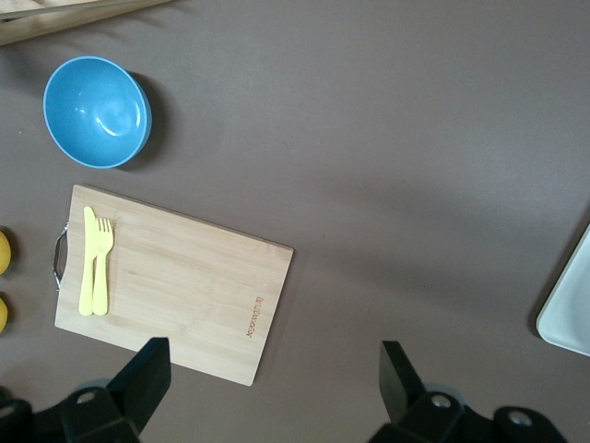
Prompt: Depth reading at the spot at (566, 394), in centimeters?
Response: It's roughly 55.4cm from the lens.

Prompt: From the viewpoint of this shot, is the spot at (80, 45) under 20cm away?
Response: No.

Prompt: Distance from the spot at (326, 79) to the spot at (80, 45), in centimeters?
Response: Looks like 33.5cm.

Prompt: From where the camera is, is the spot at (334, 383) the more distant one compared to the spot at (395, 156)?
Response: Yes.

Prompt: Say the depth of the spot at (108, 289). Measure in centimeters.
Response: 54.4cm or so.

